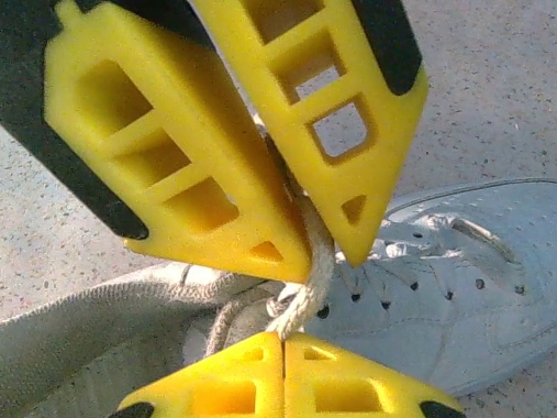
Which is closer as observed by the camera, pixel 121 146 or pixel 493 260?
pixel 121 146

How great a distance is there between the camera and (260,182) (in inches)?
3.12

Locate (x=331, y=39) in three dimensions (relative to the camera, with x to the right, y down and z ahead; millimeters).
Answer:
(8, -26, 64)

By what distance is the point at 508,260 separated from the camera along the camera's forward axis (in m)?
0.152

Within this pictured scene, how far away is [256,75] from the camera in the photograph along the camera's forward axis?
6.5cm

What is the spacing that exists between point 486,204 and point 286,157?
5.60 inches

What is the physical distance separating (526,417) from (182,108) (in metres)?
0.203

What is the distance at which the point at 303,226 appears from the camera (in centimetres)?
9.0

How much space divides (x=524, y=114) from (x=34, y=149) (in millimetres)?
310

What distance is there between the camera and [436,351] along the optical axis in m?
0.148

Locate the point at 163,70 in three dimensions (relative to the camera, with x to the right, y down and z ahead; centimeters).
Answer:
(-1.8, -2.1, 6.5)

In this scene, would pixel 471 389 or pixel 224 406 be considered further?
pixel 471 389

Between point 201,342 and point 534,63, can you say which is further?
point 534,63

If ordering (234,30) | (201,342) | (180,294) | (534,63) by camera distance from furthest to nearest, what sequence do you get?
(534,63), (201,342), (180,294), (234,30)

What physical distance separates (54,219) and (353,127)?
0.203 metres

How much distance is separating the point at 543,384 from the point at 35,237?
0.927 feet

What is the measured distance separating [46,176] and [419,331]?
10.13 inches

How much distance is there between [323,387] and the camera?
0.236 feet

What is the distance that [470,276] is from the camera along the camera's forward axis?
5.89 inches

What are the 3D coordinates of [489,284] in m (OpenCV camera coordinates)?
(0.074, 0.026, 0.150)

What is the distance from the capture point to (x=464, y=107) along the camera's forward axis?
0.299 meters

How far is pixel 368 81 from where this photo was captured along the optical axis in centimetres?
6.7

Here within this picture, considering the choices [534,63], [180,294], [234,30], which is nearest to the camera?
[234,30]
